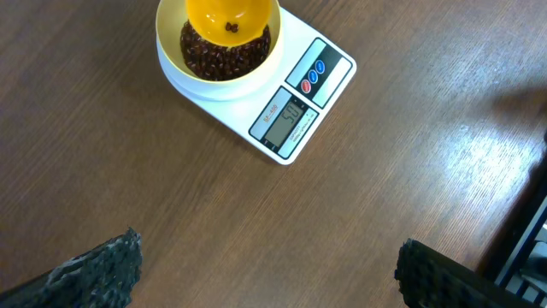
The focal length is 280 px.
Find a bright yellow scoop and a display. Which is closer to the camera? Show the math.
Bright yellow scoop: at (253, 21), depth ≈ 22.1 cm
Display: at (291, 114), depth ≈ 32.0 cm
Compare the depths: 22.1 < 32.0
Closer to the camera: bright yellow scoop
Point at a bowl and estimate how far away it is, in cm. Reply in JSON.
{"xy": [226, 90], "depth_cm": 28.8}
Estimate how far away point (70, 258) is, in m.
0.320
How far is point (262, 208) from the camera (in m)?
0.328
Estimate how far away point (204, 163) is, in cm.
33.2
